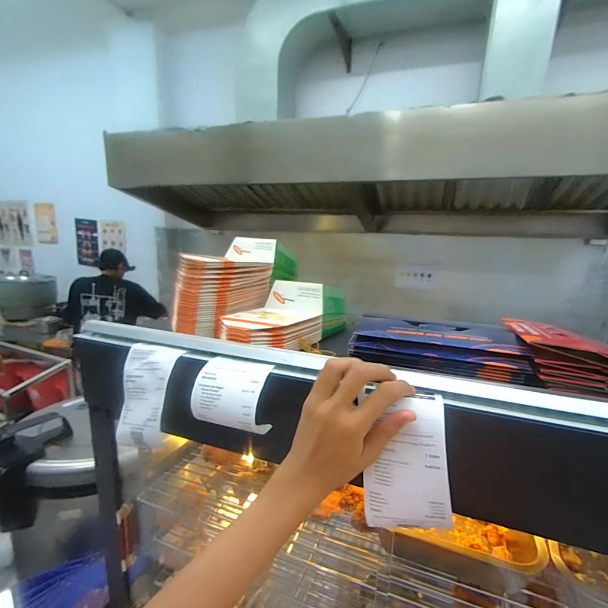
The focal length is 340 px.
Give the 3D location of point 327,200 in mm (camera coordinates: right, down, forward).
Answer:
(175, -760, 2511)

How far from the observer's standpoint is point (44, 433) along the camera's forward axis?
0.700m

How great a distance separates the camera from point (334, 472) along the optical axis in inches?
11.26

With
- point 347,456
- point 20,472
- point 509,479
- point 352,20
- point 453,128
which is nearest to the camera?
point 347,456

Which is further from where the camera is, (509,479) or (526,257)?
(526,257)

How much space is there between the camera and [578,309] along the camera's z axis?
2208mm

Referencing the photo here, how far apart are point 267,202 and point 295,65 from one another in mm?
906

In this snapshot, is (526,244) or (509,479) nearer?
(509,479)

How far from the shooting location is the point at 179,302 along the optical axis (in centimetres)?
50.5

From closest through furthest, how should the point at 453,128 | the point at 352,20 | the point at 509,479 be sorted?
the point at 509,479 → the point at 453,128 → the point at 352,20

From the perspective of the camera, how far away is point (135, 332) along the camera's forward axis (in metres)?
0.454

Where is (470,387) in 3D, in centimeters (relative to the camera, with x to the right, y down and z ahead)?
(16.2, 8.1, 31.4)

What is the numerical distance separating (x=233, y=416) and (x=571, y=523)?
49.1cm

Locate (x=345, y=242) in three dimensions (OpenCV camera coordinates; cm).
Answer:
(35.1, -51.0, 282.0)

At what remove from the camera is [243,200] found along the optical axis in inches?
102.23

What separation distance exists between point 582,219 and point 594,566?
235.3 centimetres

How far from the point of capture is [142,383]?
1.336 ft

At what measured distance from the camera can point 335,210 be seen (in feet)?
8.438

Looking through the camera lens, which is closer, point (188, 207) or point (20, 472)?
point (20, 472)

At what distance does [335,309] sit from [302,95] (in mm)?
2509

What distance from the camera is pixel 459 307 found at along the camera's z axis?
2477 mm

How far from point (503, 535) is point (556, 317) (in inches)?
91.78

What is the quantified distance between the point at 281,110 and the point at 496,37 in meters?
1.422
